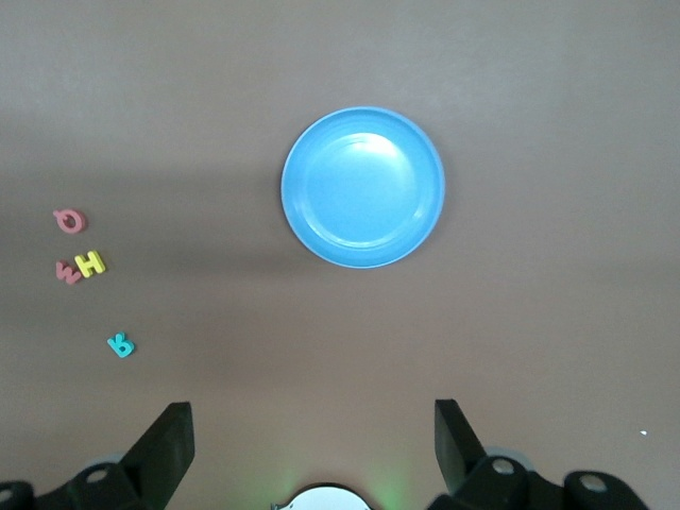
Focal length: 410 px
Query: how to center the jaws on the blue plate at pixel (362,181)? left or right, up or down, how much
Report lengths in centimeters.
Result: 4.0 centimetres right, 11.3 centimetres up.
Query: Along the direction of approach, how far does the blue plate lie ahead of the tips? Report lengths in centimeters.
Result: 37.0 centimetres.
